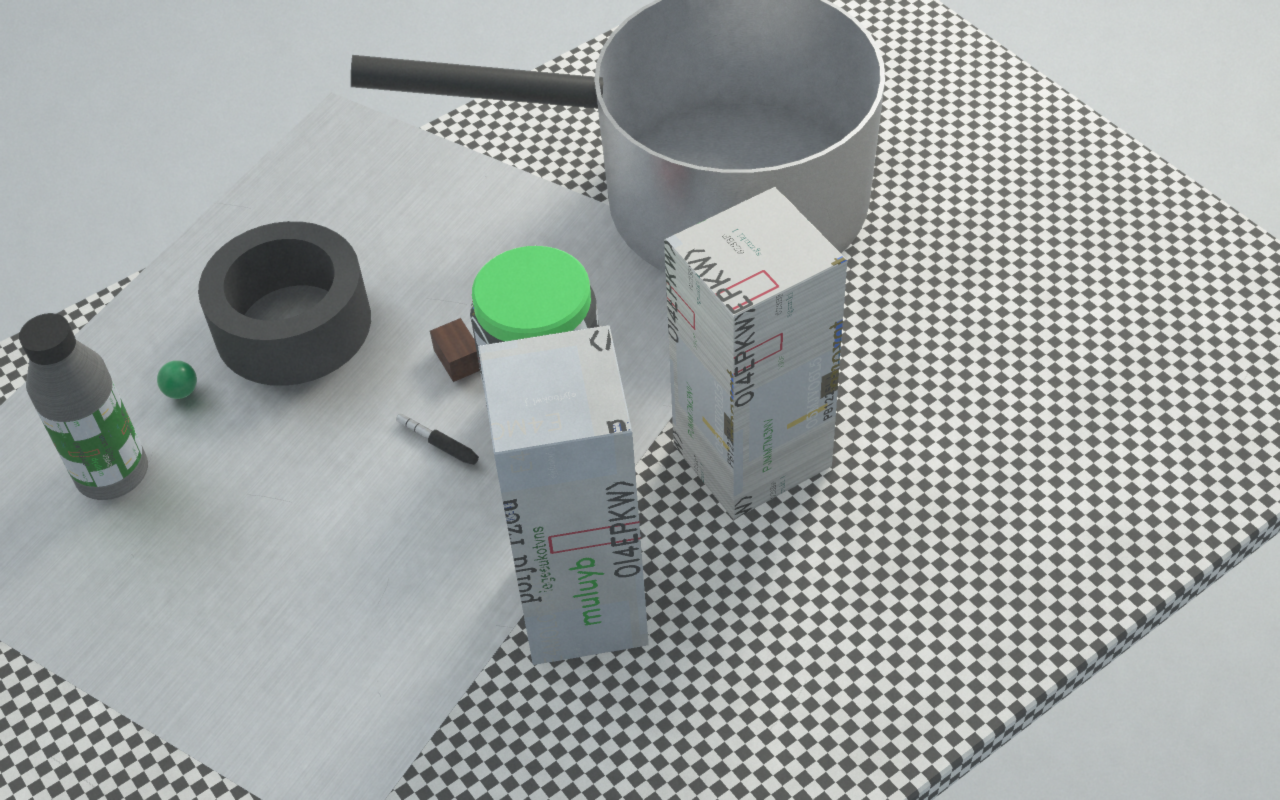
1. Is the plug at 440,440 further back in the scene than the box at 754,349?
Yes
2. What distance is there between the block at 455,349 and the pot at 706,111, in centimetres? Digits only.
31
3. Which is the more faraway one, point 109,259 or the pot at 706,111?
point 109,259
4. How far does the block at 455,349 lie from the point of view of this shot, in centimetres? Digits only.
115
